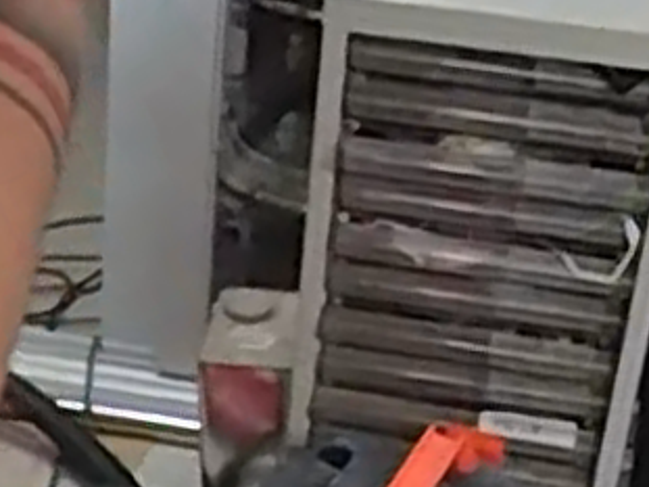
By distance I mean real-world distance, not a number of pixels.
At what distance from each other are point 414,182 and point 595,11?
8.55 inches

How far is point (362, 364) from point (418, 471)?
152 millimetres

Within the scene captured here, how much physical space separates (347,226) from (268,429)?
1.286 feet

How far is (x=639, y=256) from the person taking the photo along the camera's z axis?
1.16 meters

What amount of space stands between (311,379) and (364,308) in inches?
2.99

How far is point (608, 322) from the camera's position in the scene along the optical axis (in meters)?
1.19

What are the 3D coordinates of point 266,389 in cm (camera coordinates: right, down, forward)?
(-6.2, 15.3, 153.6)

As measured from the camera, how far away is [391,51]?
114.4 centimetres

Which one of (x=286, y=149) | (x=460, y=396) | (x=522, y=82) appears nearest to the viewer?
(x=522, y=82)

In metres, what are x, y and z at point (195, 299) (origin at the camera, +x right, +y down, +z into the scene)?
(-0.145, 0.063, 1.638)

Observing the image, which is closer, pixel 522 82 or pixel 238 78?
pixel 522 82

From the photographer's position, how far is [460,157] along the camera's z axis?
116.6 centimetres

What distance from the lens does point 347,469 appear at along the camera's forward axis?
111.9 centimetres

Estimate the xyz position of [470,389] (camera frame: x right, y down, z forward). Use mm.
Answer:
(124, 124, 1246)

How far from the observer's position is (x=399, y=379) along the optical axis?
48.60 inches

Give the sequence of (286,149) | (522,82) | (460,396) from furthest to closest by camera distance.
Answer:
(286,149), (460,396), (522,82)

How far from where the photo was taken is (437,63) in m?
1.16

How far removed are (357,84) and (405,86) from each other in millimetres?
42

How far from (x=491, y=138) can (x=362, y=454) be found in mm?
267

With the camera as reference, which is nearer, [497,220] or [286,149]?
[497,220]

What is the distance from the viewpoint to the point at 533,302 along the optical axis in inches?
47.25

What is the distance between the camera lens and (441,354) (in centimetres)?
122.2
